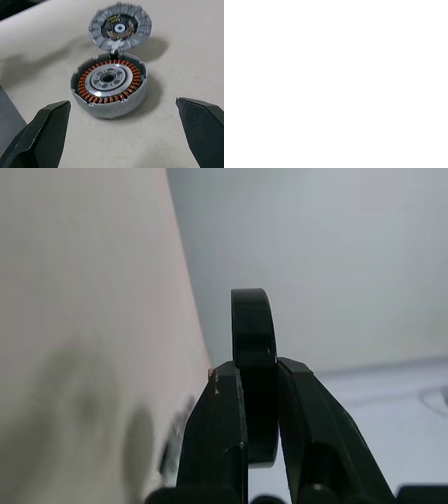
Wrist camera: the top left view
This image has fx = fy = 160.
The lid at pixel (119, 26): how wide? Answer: The width of the lid at pixel (119, 26) is 9.0 cm.
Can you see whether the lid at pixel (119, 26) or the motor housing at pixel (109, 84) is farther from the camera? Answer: As for the lid at pixel (119, 26) and the motor housing at pixel (109, 84), the farther away is the lid.
